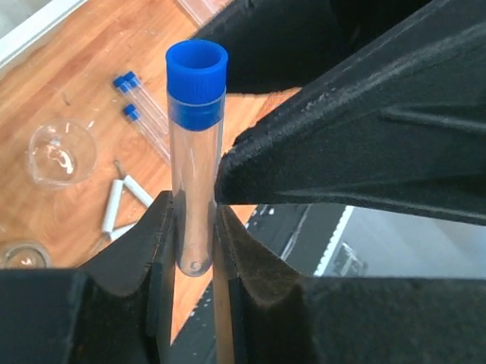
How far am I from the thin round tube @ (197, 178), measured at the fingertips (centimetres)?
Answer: approx. 5.0cm
